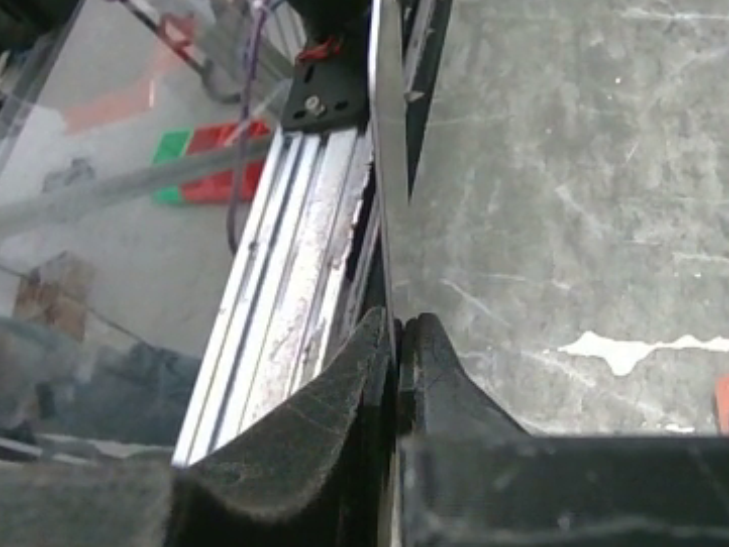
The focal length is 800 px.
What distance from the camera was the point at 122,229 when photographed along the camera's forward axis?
0.63 meters

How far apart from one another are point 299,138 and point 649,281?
268mm

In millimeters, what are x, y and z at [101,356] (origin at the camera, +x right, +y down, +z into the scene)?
(-181, 57, 572)

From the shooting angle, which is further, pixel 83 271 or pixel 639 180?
pixel 83 271

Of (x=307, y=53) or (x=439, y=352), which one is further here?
(x=307, y=53)

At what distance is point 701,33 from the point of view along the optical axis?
15.21 inches

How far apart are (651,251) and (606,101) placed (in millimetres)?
95

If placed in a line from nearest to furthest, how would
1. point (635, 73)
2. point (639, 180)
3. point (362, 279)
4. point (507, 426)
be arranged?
point (507, 426), point (639, 180), point (635, 73), point (362, 279)

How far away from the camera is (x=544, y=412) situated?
34.6 cm

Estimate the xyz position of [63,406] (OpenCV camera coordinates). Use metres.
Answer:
(-0.205, 0.091, 0.569)

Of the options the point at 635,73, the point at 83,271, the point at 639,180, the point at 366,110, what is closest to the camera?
the point at 639,180

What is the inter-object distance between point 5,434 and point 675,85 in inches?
19.93

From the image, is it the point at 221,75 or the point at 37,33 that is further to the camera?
the point at 37,33

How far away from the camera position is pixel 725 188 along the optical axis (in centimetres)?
34.2

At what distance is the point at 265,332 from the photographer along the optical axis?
0.47m

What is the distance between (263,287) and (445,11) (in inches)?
8.39

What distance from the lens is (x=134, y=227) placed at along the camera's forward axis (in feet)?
2.04

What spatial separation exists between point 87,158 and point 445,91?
375 millimetres

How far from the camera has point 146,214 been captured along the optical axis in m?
0.62

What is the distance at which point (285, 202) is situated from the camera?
1.667 feet

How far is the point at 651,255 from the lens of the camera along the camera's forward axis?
0.35 metres

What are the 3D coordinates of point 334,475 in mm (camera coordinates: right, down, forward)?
(-3, 18, 74)

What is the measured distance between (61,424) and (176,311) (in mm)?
113
